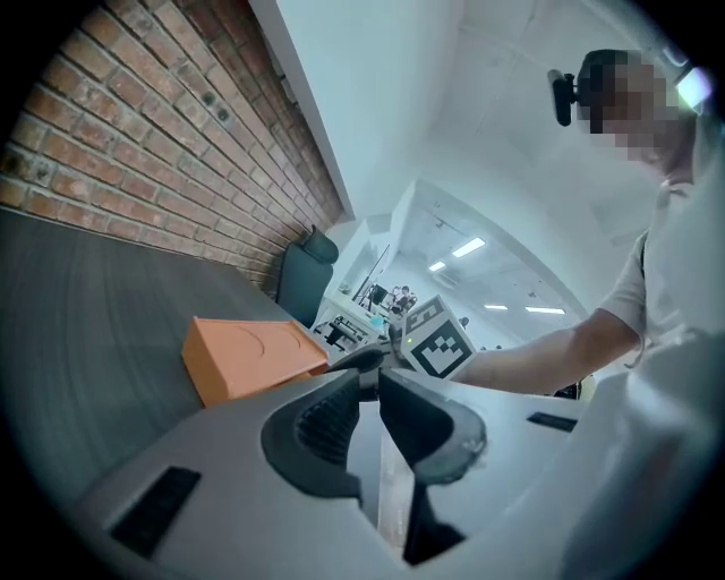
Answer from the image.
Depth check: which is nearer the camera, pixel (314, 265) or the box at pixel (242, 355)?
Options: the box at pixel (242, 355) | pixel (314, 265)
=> the box at pixel (242, 355)
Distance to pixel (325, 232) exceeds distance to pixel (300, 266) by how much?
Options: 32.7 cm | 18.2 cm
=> 32.7 cm
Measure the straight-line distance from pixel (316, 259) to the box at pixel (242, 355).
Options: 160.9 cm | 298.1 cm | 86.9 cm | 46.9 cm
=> 86.9 cm
